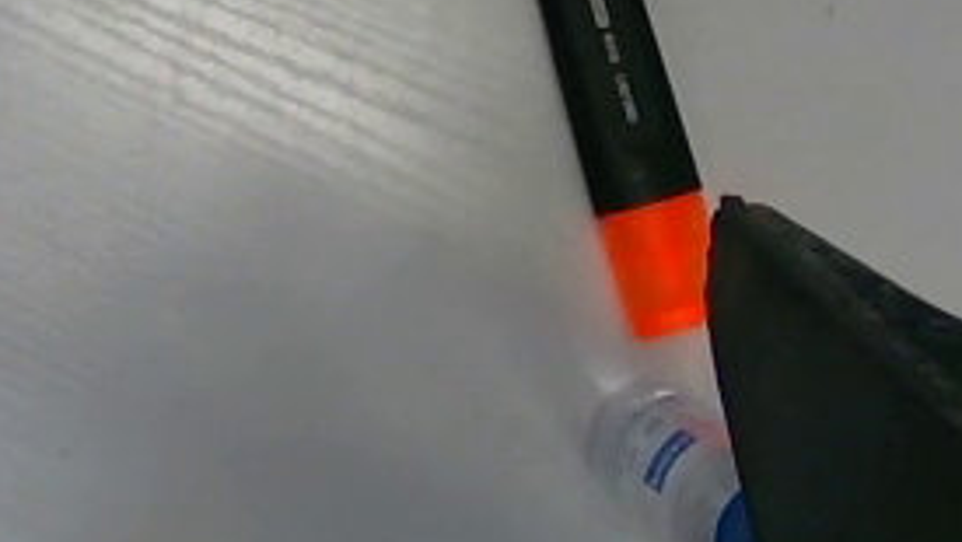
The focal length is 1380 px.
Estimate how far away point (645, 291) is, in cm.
33.0
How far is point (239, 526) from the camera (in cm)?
33.3
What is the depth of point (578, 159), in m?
0.345
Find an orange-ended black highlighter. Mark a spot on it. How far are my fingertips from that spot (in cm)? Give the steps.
Where the fingertips would meet: pixel (325, 222), depth ~ 14.9 cm
Orange-ended black highlighter: pixel (634, 152), depth ~ 33.1 cm
Forward = object depth - fingertip depth = 33.1 - 14.9 = 18.2 cm
Right of the fingertips ~ 6.7 cm
Down from the fingertips ~ 0.3 cm
Total distance = sqrt(forward**2 + right**2 + down**2) = sqrt(18.2**2 + 6.7**2 + 0.3**2) = 19.4 cm
